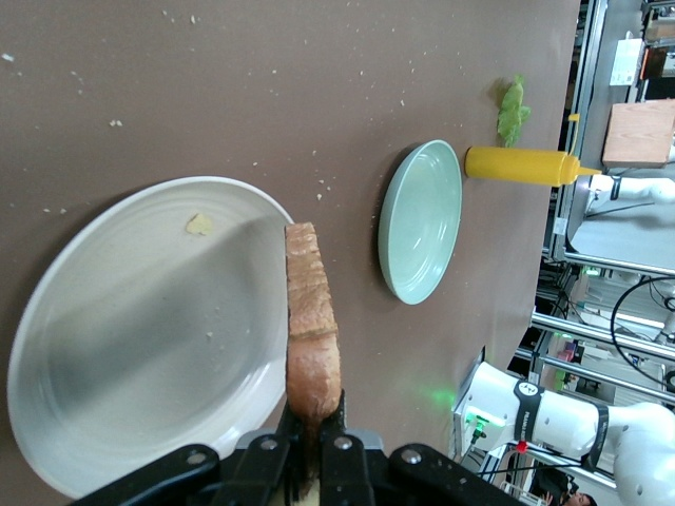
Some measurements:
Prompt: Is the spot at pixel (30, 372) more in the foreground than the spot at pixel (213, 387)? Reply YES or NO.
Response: YES

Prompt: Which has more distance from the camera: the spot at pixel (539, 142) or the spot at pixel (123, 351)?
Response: the spot at pixel (539, 142)

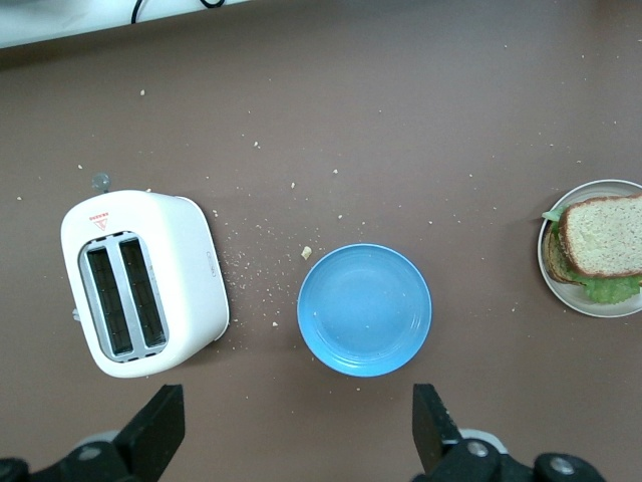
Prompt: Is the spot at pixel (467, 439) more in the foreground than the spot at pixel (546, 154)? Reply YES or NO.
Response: YES

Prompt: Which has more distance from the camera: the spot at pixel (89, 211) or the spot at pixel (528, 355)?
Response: the spot at pixel (528, 355)

